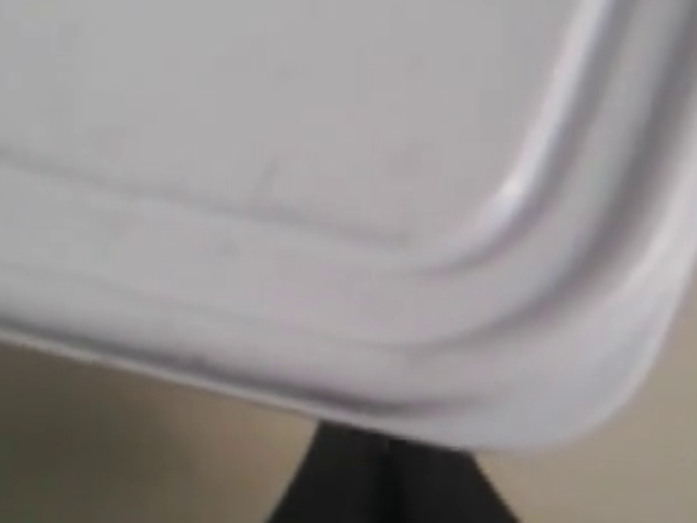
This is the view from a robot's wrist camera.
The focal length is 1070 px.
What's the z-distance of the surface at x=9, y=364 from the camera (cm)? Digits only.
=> 17.7
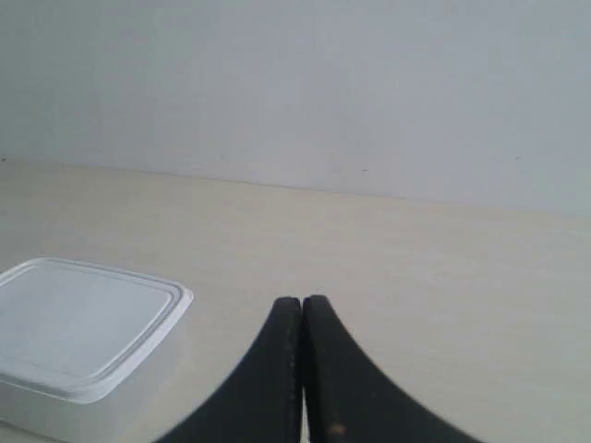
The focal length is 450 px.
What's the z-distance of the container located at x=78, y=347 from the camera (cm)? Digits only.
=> 33.7
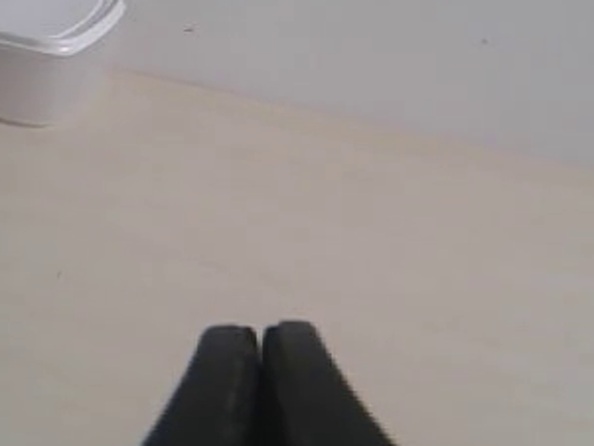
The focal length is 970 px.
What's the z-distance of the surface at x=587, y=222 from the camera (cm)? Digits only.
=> 67.4
